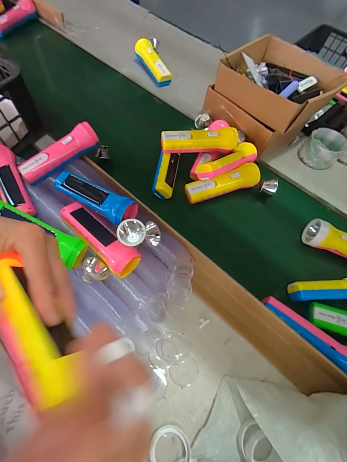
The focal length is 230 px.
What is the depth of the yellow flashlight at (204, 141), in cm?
48.5
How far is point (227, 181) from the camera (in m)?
0.47
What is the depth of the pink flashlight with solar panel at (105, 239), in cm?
38.4
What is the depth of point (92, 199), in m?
0.38
